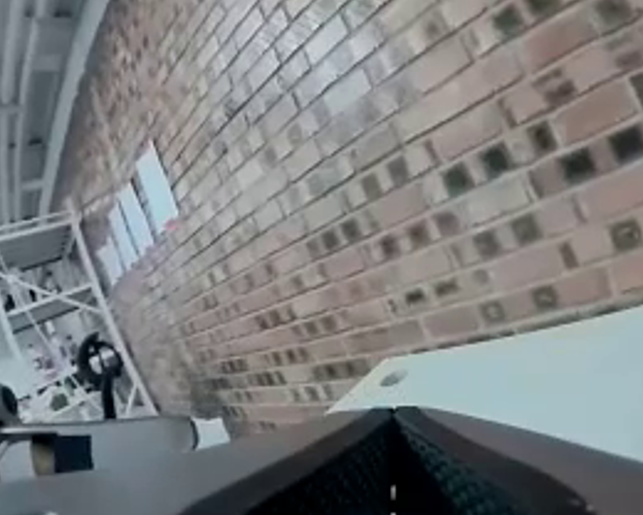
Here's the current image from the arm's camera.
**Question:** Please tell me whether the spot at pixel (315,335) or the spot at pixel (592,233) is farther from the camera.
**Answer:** The spot at pixel (315,335) is the farther one.

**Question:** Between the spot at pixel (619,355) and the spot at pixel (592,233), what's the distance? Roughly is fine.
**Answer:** Estimated: 19 cm.

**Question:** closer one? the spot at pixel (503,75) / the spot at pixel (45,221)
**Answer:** That's the spot at pixel (503,75).

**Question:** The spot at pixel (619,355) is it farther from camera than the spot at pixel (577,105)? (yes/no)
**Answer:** no

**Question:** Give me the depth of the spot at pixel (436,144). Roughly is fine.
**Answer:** Estimated at 58 cm.

